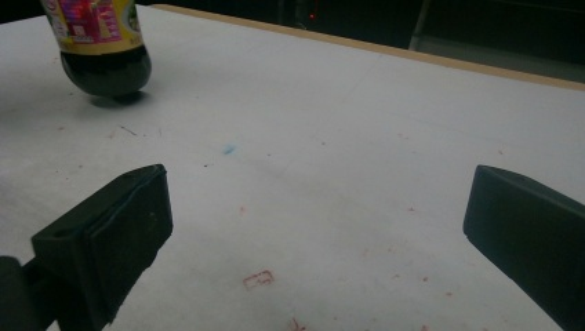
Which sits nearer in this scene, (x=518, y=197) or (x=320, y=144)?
(x=518, y=197)

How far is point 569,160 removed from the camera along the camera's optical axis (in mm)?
232

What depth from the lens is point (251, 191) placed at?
19.0 centimetres

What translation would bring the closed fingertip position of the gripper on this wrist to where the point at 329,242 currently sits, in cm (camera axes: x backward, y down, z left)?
(-5.0, 3.5, -1.1)

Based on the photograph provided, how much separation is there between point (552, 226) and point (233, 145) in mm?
191

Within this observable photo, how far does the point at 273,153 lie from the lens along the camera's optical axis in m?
0.22

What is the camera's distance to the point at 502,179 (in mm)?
76

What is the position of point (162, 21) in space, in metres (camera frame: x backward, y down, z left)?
(-0.470, -0.227, 0.205)

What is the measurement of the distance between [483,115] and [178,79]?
304mm

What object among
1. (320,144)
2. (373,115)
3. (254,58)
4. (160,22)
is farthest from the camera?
(160,22)

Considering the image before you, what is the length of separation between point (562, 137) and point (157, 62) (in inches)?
16.07

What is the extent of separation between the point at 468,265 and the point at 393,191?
0.06m

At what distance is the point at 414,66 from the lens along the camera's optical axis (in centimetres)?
36.8

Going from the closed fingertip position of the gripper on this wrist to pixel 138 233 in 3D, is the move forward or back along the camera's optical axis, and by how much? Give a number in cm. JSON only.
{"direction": "back", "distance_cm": 4.3}

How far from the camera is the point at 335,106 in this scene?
0.913 ft

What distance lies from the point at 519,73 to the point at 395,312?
1.260ft

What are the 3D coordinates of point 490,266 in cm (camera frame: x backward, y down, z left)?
(-15.5, 5.3, -10.4)

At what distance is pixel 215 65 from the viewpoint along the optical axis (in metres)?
0.34

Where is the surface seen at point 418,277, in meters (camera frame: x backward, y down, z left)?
(-0.148, 0.056, -0.063)

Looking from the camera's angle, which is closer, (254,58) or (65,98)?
(65,98)

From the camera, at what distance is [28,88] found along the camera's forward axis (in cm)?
28.2

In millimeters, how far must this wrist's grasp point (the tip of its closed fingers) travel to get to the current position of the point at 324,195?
80

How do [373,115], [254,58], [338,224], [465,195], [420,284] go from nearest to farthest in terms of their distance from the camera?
[420,284] < [338,224] < [465,195] < [373,115] < [254,58]

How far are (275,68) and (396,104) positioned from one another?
14.1 centimetres

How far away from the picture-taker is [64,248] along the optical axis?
2.04 inches

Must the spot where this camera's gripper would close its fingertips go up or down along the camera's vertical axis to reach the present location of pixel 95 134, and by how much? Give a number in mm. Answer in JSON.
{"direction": "up", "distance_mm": 30}

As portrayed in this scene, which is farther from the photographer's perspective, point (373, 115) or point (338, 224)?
point (373, 115)
